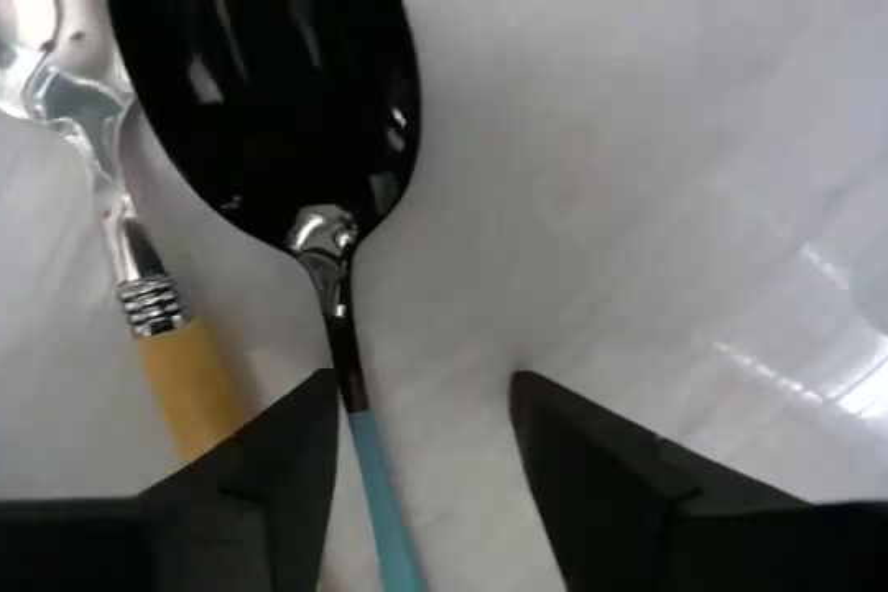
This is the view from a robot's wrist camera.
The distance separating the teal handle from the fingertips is five centimetres.
